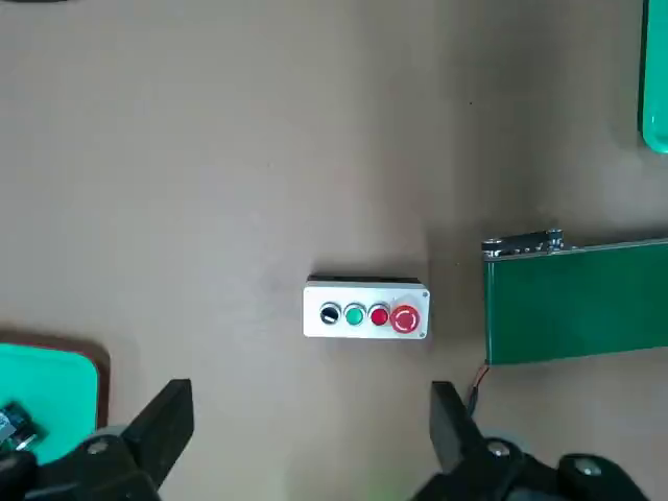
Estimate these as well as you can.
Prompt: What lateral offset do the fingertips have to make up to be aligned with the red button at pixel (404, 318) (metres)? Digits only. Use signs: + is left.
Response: -0.092

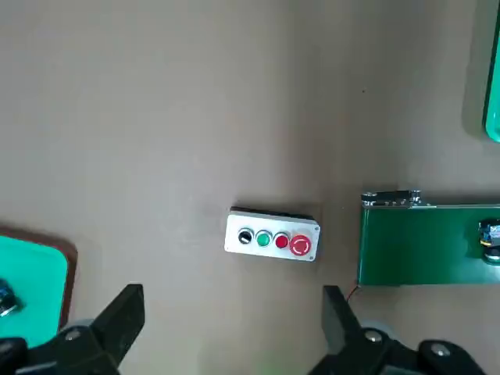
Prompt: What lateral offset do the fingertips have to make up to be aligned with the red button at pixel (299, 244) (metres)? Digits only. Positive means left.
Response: -0.087

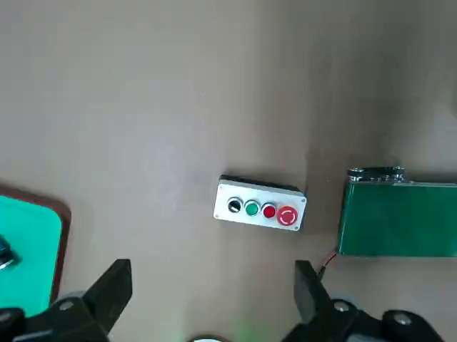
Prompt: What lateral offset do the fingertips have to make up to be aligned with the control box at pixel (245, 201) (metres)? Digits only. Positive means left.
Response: -0.031

